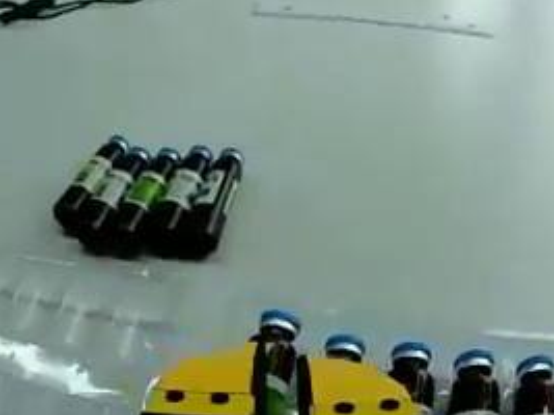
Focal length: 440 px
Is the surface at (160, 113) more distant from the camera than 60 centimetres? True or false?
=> False
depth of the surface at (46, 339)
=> The depth is 16.6 centimetres.
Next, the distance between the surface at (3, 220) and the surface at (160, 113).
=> About 14.1 centimetres apart.
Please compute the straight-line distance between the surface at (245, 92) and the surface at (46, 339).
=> They're about 23.6 centimetres apart.
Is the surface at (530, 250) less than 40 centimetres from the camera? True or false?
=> True
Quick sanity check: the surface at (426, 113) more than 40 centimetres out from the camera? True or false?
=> False
